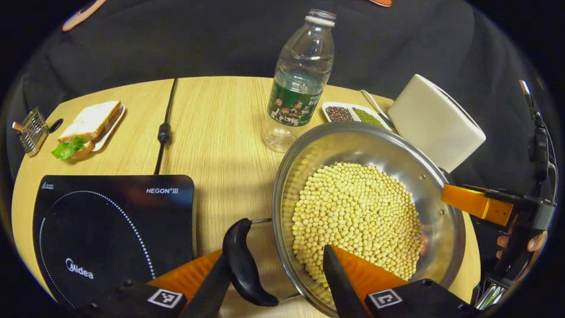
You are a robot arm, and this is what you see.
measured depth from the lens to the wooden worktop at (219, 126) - 27.0 centimeters
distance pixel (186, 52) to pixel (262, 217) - 45.6 centimeters
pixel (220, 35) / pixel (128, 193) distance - 43.5 centimeters
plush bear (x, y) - can't see any plush bear
